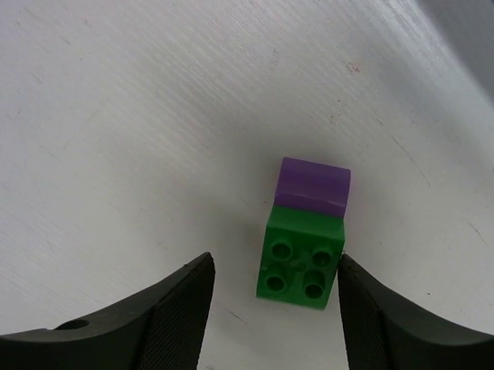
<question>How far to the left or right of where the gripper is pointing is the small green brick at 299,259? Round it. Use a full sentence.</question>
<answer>The lateral offset of the small green brick at 299,259 from the gripper fingertips is 0.01 m to the right.</answer>
